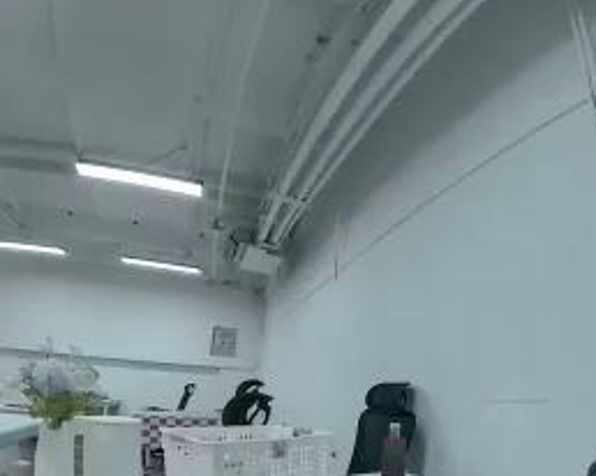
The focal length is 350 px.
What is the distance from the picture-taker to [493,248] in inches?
52.29

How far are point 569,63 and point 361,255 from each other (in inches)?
75.48

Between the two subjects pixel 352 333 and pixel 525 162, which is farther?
pixel 352 333

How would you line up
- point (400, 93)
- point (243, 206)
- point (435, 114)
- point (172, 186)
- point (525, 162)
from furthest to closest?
point (243, 206) → point (172, 186) → point (400, 93) → point (435, 114) → point (525, 162)

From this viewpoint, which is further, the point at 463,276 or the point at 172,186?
the point at 172,186

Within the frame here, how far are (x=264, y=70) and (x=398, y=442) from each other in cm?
324.9

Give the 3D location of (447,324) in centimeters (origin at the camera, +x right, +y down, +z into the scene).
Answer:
(66.7, 38.2, 149.2)

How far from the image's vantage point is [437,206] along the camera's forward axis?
1.851 m

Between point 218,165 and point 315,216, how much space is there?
1.346m

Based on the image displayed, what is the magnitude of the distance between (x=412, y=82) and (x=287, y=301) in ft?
11.034

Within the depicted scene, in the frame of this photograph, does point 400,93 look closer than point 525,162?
No

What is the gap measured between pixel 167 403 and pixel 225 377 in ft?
3.777

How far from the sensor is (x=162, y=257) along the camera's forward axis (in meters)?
6.796

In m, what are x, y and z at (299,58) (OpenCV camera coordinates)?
(-0.074, -1.539, 3.218)

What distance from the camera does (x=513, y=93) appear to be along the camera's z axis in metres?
1.484

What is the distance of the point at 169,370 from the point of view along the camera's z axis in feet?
21.291

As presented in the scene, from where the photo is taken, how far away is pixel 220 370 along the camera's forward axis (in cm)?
661.7

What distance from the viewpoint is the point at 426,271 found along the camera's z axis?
1798 mm

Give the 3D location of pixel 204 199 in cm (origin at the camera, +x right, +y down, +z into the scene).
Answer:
(-125.6, -52.6, 524.0)

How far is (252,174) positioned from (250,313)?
308.6cm

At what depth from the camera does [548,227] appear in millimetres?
1061

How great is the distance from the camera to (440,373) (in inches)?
57.00

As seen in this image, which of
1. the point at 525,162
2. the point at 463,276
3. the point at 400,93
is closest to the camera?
the point at 525,162
